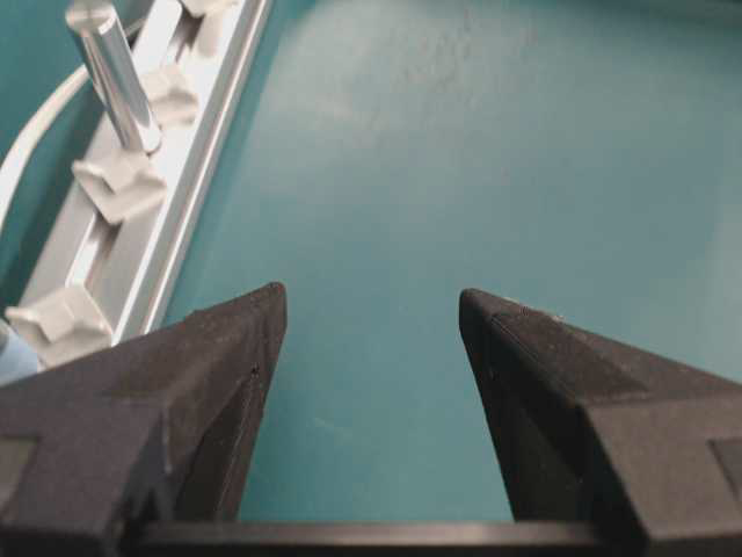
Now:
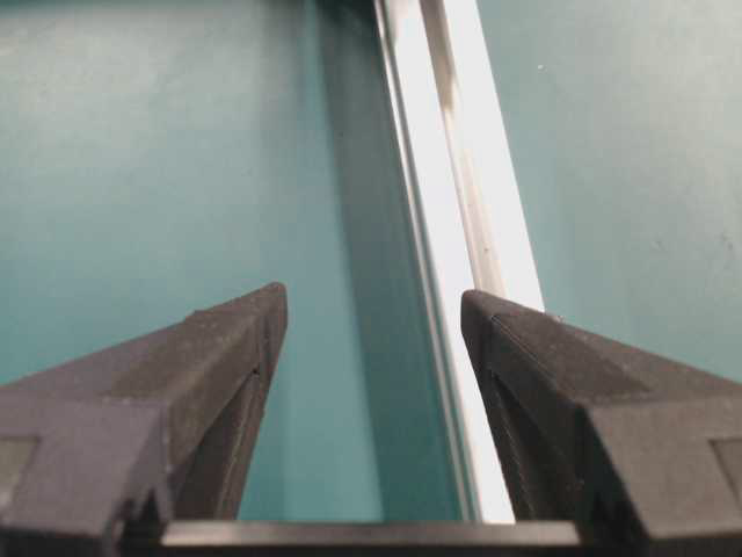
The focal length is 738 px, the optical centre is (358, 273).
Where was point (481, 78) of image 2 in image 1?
out of view
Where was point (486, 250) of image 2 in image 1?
out of view
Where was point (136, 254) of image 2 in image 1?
[650, 244]
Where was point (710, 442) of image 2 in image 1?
on the gripper
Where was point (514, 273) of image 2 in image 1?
out of view
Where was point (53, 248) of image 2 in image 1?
[574, 217]
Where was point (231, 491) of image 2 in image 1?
on the gripper
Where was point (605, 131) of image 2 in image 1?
out of view
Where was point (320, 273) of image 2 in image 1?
out of view
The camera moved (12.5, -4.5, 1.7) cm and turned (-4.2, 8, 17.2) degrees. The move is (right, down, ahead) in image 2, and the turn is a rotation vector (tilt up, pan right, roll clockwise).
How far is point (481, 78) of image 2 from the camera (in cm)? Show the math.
Match in image 1: out of view, so can't triangulate
Depth by eye ≈ 24.0 cm
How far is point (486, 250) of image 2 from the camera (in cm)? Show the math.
Match in image 1: out of view, so can't triangulate
Depth by eye ≈ 22.2 cm
